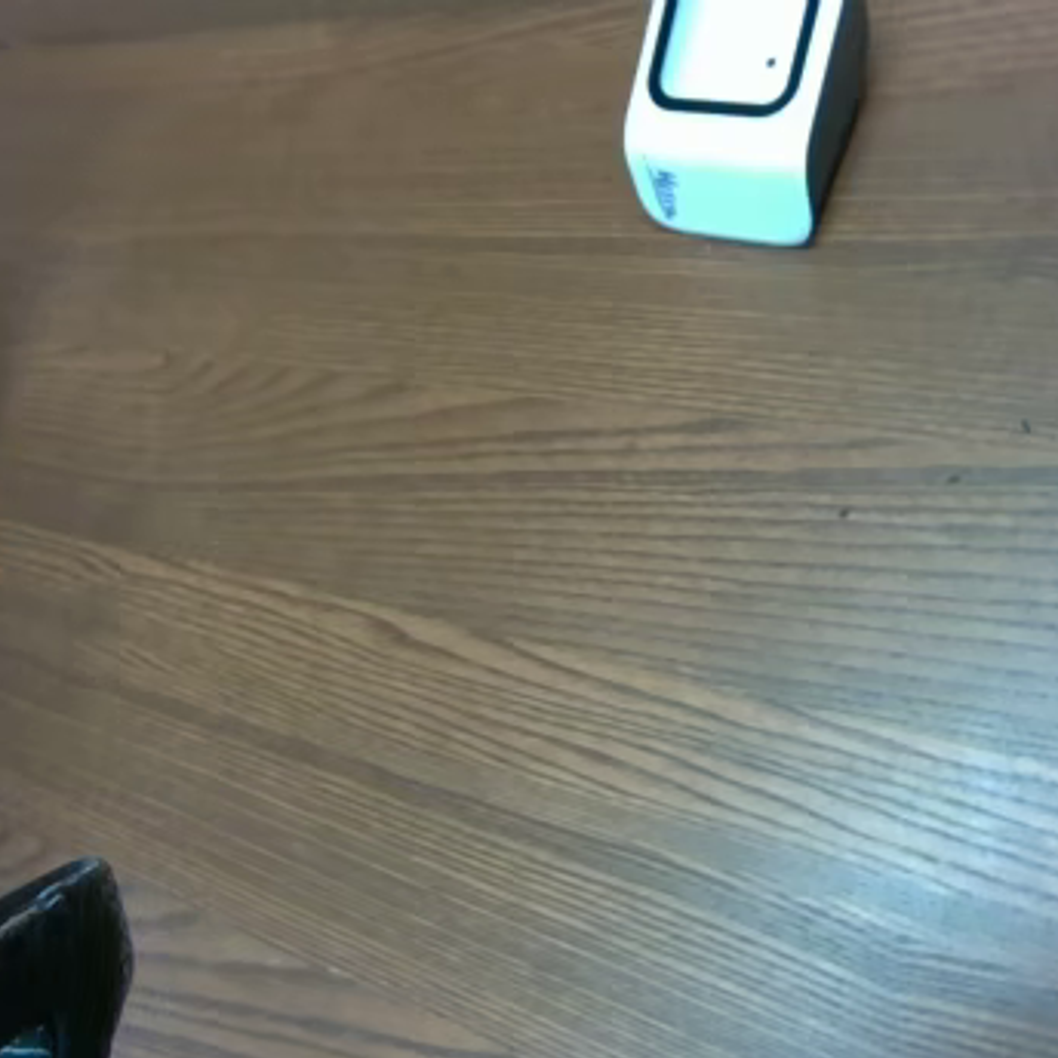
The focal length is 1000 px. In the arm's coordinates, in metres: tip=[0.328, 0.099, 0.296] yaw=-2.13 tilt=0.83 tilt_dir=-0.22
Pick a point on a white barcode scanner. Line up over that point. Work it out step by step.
White barcode scanner: pixel (751, 63)
Where the gripper would land: (892, 911)
Error right in the picture ≈ -0.023 m
Error up in the picture ≈ 0.344 m
Picture right, in the arm's axes = (cos(yaw), sin(yaw)) = (cos(-2.13), sin(-2.13)) = (-0.531, -0.848)
Picture up, in the arm's axes = (-sin(yaw), cos(yaw)) = (0.848, -0.531)
Move = error right × picture right + error up × picture up = -0.023 × (-0.531, -0.848) + 0.344 × (0.848, -0.531) = (0.304, -0.163) m
Target = tip + move = (0.328, 0.099) + (0.304, -0.163) = (0.632, -0.064) m
Length of the move = √(0.304² + (-0.163)²) = 0.345 m
Already lined up (within 0.02 m)? 0.345 ≥ 0.02, so no
